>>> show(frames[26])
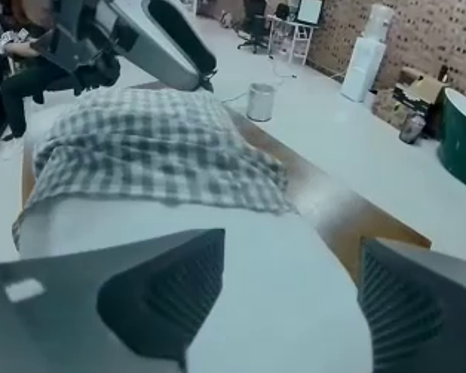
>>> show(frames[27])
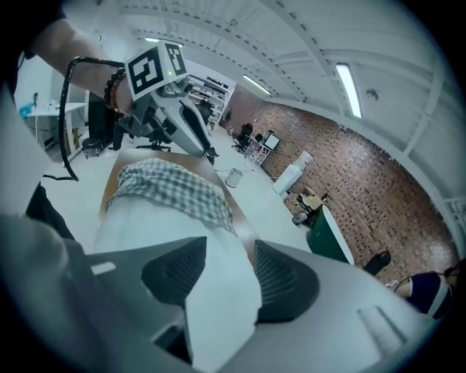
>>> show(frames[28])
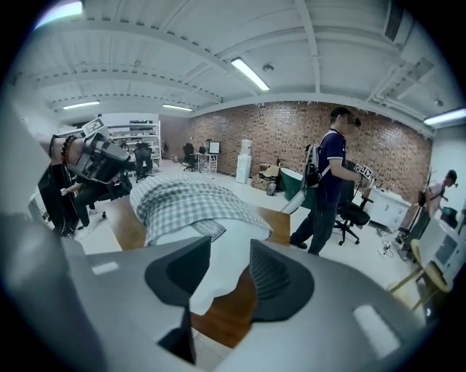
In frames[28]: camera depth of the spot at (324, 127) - 2.12 meters
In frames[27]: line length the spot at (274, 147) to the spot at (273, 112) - 1.77 meters
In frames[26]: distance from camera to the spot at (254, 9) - 3.26 meters
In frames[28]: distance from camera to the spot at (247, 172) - 3.29 meters
